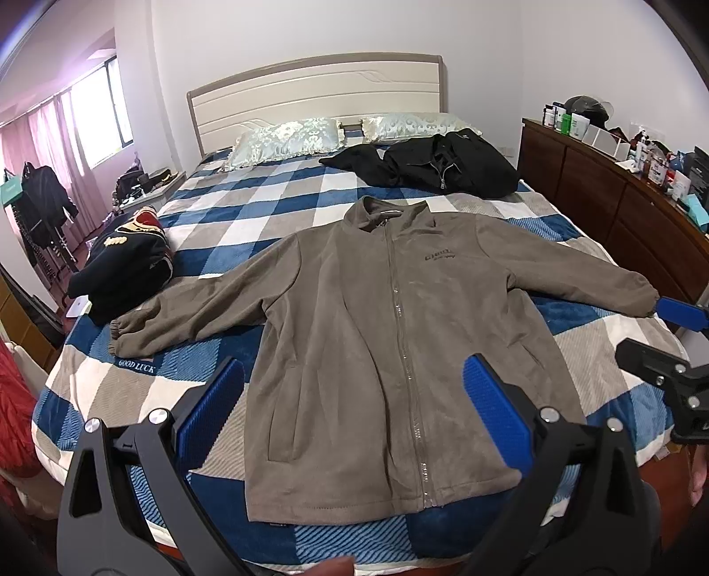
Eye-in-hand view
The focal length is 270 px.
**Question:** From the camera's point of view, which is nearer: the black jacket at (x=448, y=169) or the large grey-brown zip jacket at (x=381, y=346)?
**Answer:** the large grey-brown zip jacket

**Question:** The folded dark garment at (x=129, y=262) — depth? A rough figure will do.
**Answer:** approx. 50 cm

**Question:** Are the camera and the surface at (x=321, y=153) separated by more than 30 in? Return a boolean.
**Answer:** true

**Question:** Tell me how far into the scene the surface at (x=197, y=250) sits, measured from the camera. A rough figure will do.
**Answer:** approx. 73 cm

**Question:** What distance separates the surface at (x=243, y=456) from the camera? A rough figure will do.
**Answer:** approx. 29 cm

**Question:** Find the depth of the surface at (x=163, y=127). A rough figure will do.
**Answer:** approx. 144 cm

